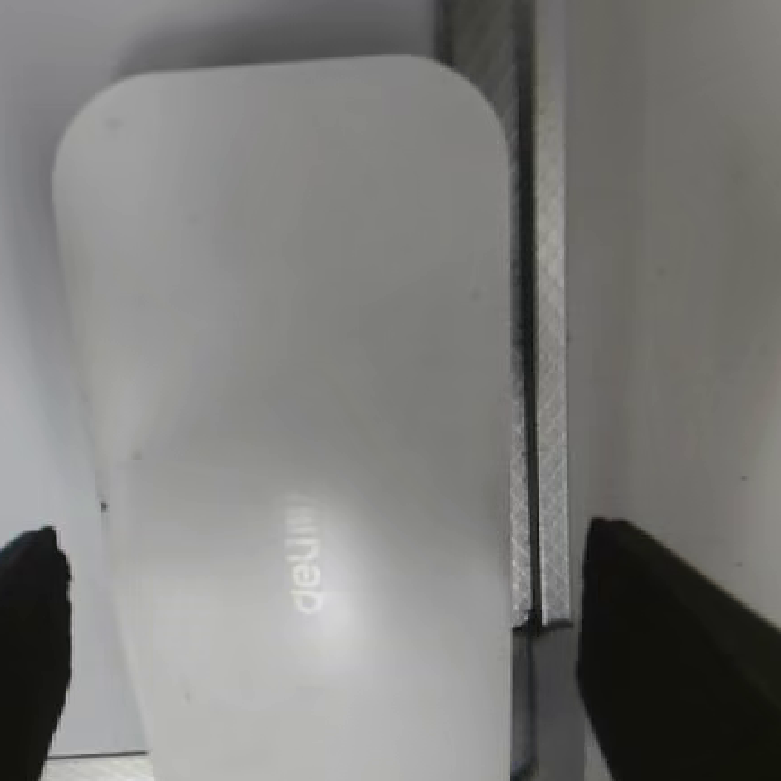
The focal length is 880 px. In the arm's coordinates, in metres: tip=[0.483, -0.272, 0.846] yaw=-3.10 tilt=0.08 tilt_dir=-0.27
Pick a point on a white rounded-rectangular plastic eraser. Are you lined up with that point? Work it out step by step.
White rounded-rectangular plastic eraser: at (291, 451)
Where the gripper would land: (327, 507)
Gap right in the image ~ -0.006 m
Gap up in the image ~ 0.009 m
Image right, in the arm's axes = (cos(yaw), sin(yaw)) = (cos(-3.10), sin(-3.10)) = (-0.999, -0.042)
Image up, in the arm's axes = (-sin(yaw), cos(yaw)) = (0.042, -0.999)
Move = gap right * image right + gap up * image up = -0.006 * (-0.999, -0.042) + 0.009 * (0.042, -0.999) = (0.006, -0.009) m
Target = tip + move = (0.483, -0.272) + (0.006, -0.009) = (0.489, -0.281) m
Distance to move = sqrt(0.006**2 + (-0.009)**2) = 0.011 m
Lined up (within 0.02 m)? 0.011 < 0.02, so yes
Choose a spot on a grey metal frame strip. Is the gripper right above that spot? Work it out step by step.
Grey metal frame strip: at (526, 361)
Where the gripper would land: (327, 507)
Gap right in the image ~ 0.036 m
Gap up in the image ~ 0.015 m
Image right, in the arm's axes = (cos(yaw), sin(yaw)) = (cos(-3.10), sin(-3.10)) = (-0.999, -0.042)
Image up, in the arm's axes = (-sin(yaw), cos(yaw)) = (0.042, -0.999)
Move = gap right * image right + gap up * image up = 0.036 * (-0.999, -0.042) + 0.015 * (0.042, -0.999) = (-0.035, -0.016) m
Target = tip + move = (0.483, -0.272) + (-0.035, -0.016) = (0.448, -0.288) m
Distance to move = sqrt((-0.035)**2 + (-0.016)**2) = 0.038 m
Lined up (within 0.02 m)? 0.038 >= 0.02, so no
